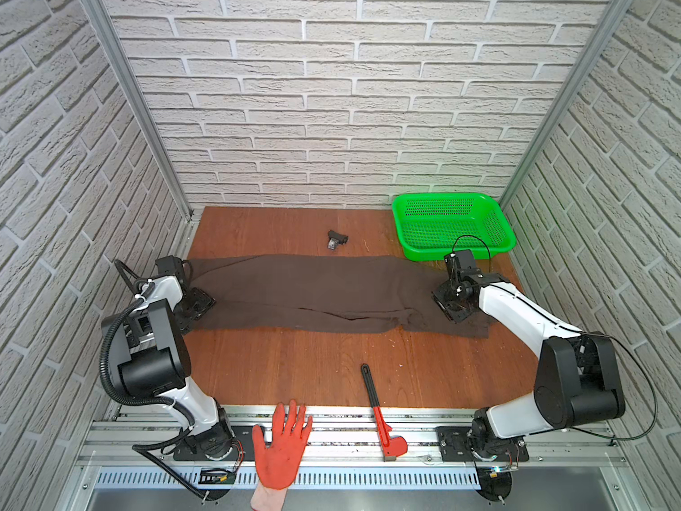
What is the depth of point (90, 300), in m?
0.758
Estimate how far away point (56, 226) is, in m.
0.655
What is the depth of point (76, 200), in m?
0.712
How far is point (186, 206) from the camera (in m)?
1.229
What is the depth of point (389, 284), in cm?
103.1
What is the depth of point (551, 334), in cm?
48.4
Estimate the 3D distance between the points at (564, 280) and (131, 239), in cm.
123.9
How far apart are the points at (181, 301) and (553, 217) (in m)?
1.051
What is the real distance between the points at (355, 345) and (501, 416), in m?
0.389
